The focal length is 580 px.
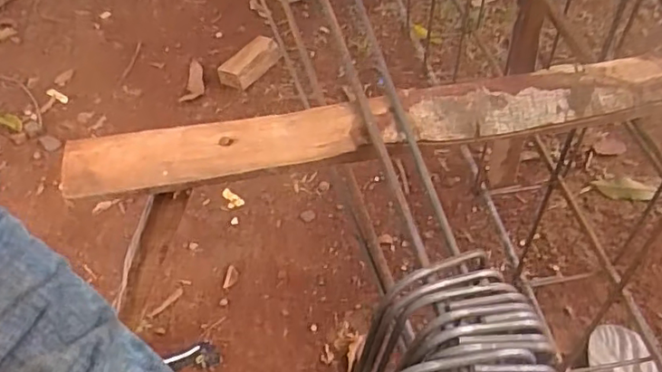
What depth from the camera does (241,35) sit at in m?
1.319

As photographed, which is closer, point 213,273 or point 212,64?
point 213,273

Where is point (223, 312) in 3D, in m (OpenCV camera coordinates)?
(-0.156, 0.184, 0.851)

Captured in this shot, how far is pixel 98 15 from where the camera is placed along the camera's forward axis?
1386 mm

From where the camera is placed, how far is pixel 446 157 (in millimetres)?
1041

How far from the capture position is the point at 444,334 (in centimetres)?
32.6

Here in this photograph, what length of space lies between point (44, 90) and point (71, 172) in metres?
0.871

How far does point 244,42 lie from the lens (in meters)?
1.292

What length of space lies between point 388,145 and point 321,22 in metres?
1.026

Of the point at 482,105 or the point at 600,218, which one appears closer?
the point at 482,105

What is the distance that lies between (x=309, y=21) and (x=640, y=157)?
815 mm

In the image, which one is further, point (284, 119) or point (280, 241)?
point (280, 241)

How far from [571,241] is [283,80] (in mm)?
639

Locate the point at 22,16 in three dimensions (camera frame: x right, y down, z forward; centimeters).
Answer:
(-70.5, -38.7, 136.7)

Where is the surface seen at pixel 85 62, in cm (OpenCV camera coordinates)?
(-52.0, -26.3, 126.3)

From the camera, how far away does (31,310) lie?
0.284 metres

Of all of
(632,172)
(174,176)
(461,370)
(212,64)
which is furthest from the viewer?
(212,64)

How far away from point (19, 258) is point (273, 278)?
60.7 cm

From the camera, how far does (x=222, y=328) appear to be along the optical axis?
0.833 m

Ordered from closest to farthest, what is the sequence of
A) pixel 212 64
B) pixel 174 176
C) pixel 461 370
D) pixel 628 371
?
pixel 461 370 → pixel 174 176 → pixel 628 371 → pixel 212 64

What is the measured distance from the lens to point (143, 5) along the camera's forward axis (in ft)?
4.571

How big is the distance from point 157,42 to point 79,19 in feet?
0.780

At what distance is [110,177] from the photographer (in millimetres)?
435
